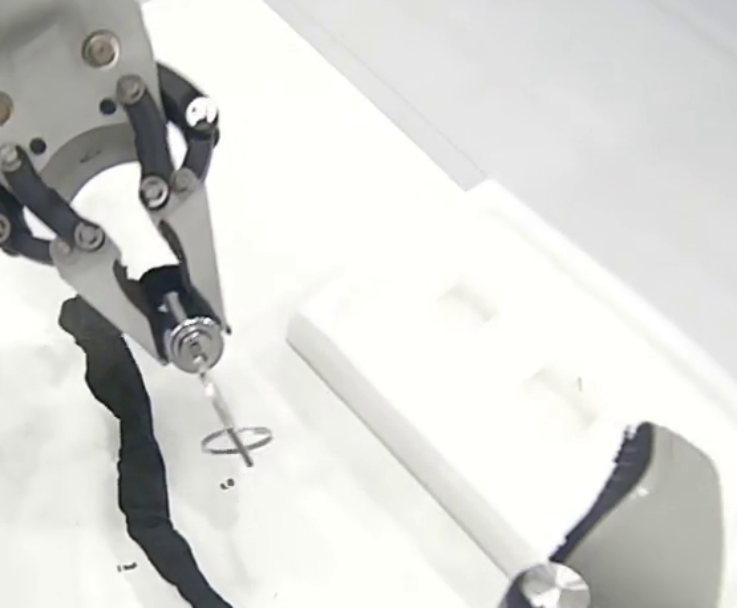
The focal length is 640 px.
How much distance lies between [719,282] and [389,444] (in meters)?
1.282

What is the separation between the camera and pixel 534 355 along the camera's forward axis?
18.27 inches

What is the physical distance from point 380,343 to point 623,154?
1.402 metres

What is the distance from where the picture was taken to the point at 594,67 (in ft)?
6.064

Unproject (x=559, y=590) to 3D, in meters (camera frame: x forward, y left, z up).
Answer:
(0.081, -0.024, -0.037)

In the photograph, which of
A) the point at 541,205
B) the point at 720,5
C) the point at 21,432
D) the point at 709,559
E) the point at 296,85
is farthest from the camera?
the point at 720,5

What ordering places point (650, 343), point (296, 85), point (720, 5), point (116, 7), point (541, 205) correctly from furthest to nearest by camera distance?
point (720, 5) > point (541, 205) > point (296, 85) > point (650, 343) > point (116, 7)

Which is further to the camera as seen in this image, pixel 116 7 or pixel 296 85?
pixel 296 85

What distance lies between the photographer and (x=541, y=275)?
501 millimetres

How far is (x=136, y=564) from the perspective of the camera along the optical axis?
0.352 meters

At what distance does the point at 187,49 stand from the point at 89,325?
335 millimetres

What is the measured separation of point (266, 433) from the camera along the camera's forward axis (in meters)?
0.420

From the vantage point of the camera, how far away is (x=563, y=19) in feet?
6.418

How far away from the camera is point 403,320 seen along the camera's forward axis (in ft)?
1.492

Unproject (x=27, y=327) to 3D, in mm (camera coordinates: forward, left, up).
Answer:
(428, 249, -13)

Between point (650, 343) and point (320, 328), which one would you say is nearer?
point (320, 328)

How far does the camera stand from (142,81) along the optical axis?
0.214 m

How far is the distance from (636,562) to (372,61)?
1.749 meters

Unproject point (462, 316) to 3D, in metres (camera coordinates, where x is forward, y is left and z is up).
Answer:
(0.471, -0.061, -0.010)

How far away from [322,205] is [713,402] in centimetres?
32.4

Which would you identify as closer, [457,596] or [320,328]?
[457,596]

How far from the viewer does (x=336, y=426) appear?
0.434 metres

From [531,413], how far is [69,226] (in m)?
0.326
